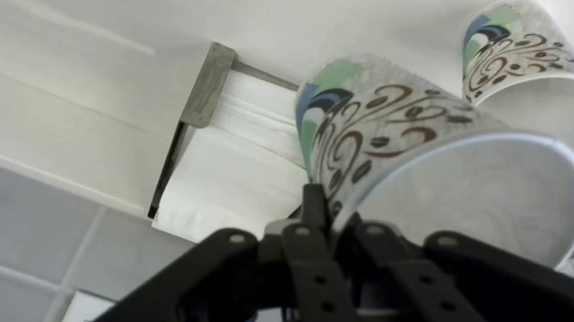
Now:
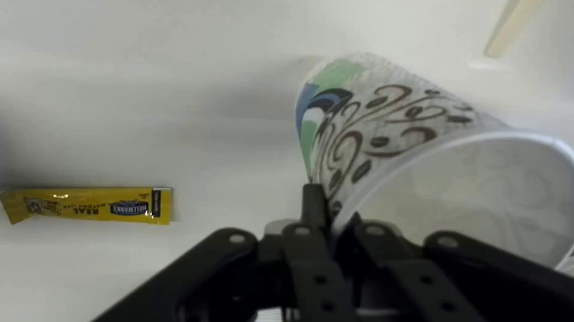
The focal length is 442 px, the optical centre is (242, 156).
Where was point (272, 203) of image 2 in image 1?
[325, 9]
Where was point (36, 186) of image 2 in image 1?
out of view
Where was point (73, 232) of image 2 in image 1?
out of view
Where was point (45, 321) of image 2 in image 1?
[108, 57]
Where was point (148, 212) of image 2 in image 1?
out of view
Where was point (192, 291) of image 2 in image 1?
on the gripper
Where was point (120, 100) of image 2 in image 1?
out of view
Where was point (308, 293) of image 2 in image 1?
on the gripper
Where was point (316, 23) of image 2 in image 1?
out of view
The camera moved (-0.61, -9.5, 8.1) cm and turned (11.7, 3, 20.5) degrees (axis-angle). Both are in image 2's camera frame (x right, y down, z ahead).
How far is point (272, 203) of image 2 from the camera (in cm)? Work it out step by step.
Match in image 1: (325, 9)
Lens distortion: small
With the camera's turn undone = (325, 9) rotated by (-11.7, -3, -20.5) degrees = (260, 89)
Disparity in y = 89 - 203 = -114 px
Pixels from centre = 89 - 156 = -67 px
Depth = (focal length × move down - pixels from centre × move ahead) / disparity = (442 × (-9.5) - (-67) × 8.1) / (-114) = (-4199 - (-542.7)) / (-114) = -3656.3 / (-114) = 32.1 cm
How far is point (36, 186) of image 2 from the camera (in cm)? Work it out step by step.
Match in image 1: out of view, so can't triangulate
Depth ≈ 29.4 cm
